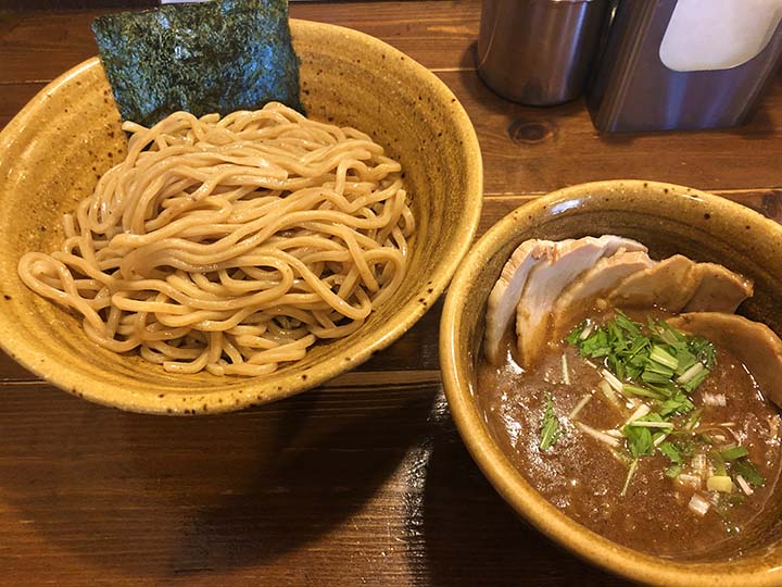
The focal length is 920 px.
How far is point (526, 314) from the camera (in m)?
0.370
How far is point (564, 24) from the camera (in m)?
0.503
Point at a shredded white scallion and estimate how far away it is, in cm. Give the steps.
Location: (597, 435)
Edges: (576, 423), (618, 445)
Apparent size = sqrt((618 - 576)**2 + (445 - 423)**2) = 47 px
Real size ~ 1.8 cm
Distance from the camera = focal length * real size / apparent size = 920 * 1.8 / 47 = 35.2 cm
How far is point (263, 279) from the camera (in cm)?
40.5
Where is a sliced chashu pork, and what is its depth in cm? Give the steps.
Location: (555, 284)
Edges: (518, 348), (604, 235)
Apparent size = sqrt((604 - 518)**2 + (348 - 235)**2) = 142 px
Real size ~ 5.7 cm
Distance from the camera = focal length * real size / apparent size = 920 * 5.7 / 142 = 36.9 cm
